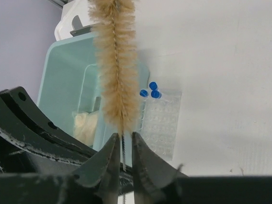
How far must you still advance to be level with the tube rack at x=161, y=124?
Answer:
16.4 centimetres.
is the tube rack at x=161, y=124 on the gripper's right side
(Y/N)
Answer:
Y.
